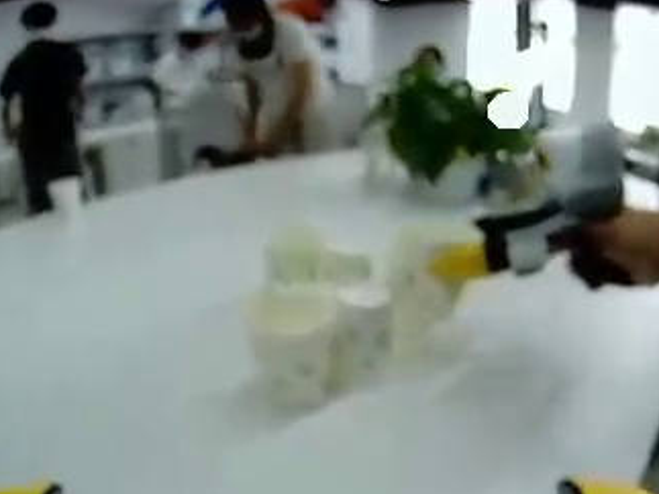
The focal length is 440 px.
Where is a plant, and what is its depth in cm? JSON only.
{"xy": [433, 117], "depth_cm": 80.9}
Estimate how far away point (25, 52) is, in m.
1.868
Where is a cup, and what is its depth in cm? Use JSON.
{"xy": [288, 321], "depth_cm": 36.3}
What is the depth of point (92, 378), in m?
0.404
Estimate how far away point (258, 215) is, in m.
0.859
